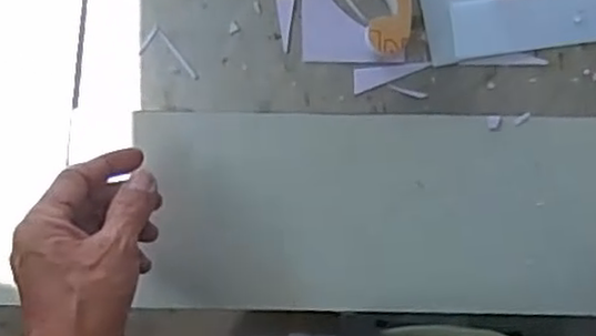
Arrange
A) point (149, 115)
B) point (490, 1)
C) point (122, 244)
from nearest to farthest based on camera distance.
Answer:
point (122, 244) < point (490, 1) < point (149, 115)

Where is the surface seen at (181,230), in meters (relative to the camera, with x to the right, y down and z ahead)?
(-0.081, 0.043, 0.548)

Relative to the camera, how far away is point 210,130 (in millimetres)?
541

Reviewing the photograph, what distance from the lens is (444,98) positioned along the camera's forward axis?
516mm

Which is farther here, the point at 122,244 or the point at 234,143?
the point at 234,143

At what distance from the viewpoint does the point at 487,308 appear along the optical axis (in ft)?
1.710

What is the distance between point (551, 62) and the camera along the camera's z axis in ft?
1.663

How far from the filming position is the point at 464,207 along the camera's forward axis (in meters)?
0.520

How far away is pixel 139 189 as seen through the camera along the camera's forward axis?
48.8 centimetres

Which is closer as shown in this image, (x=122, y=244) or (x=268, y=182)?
(x=122, y=244)

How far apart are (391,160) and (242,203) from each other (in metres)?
0.110

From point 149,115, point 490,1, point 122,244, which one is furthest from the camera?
point 149,115

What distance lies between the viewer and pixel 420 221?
20.81 inches

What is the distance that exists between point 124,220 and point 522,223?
0.262m

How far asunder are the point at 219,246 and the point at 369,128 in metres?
0.136

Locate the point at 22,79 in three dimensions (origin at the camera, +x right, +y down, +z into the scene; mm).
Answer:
(-248, -82, 703)

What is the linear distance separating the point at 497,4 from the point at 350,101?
0.402ft

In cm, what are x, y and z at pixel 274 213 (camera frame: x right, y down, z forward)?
(-1.6, 3.2, 54.7)

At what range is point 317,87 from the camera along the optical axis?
1.737ft

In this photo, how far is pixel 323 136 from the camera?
1.754 ft

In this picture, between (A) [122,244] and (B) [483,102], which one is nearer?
(A) [122,244]

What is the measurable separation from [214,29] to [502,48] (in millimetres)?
203

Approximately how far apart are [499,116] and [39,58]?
43.1cm
